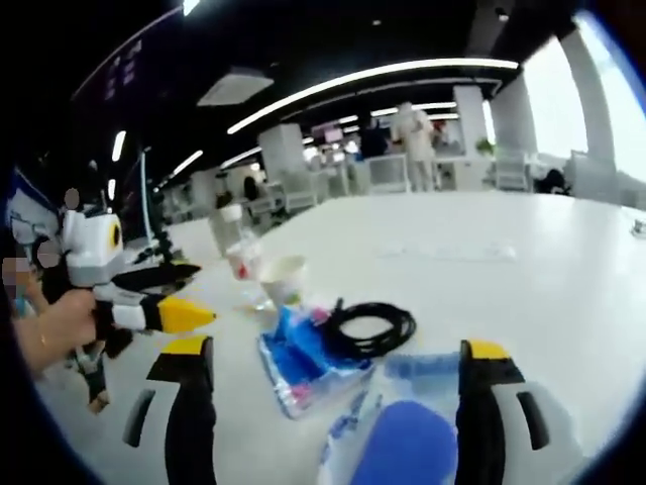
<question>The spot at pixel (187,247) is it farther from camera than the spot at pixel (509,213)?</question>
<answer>Yes</answer>
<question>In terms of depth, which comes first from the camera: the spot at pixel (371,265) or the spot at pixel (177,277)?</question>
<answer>The spot at pixel (177,277)</answer>
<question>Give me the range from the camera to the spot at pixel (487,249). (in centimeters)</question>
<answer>36 cm</answer>
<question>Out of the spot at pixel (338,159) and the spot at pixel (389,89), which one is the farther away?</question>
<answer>The spot at pixel (389,89)</answer>
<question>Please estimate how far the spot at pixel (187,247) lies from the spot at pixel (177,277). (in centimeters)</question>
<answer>175 cm</answer>
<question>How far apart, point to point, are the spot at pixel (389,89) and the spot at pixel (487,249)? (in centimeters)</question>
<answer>537 cm</answer>
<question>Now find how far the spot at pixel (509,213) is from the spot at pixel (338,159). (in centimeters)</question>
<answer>321 cm</answer>
